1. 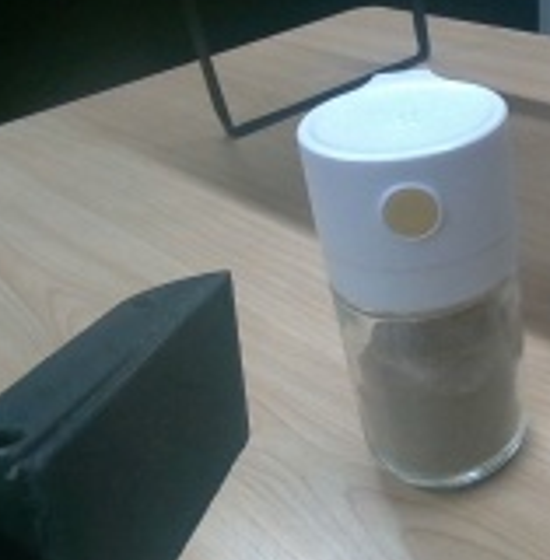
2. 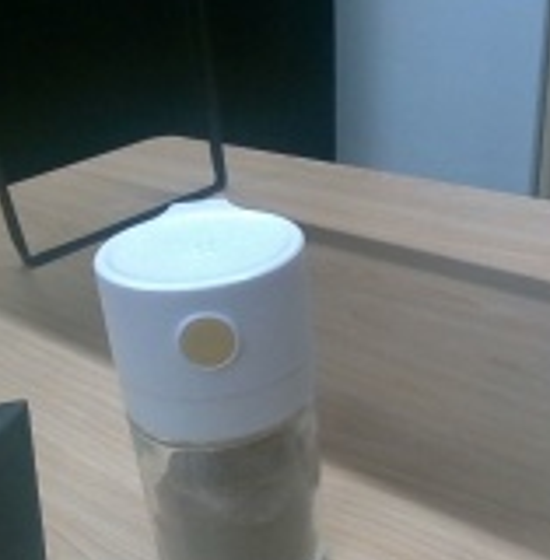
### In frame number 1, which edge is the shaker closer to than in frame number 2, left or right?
right

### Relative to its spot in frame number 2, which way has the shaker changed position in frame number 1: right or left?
right

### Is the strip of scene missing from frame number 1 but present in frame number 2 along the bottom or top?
top

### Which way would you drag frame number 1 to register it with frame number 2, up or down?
down

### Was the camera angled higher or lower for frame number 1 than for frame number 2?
lower

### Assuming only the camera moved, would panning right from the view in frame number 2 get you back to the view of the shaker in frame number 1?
no

